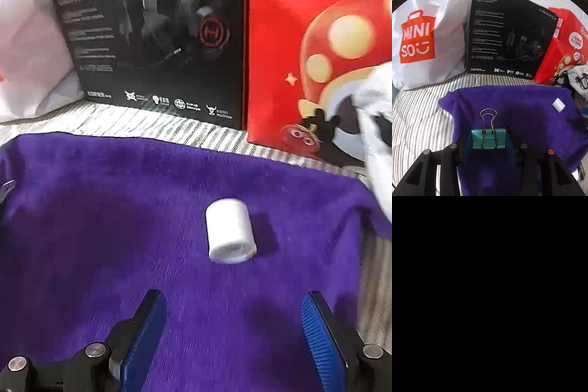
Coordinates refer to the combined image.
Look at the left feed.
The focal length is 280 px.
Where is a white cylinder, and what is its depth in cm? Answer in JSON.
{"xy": [232, 231], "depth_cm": 16.6}
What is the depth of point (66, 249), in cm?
19.1
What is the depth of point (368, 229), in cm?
19.5
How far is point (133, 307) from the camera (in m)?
0.17
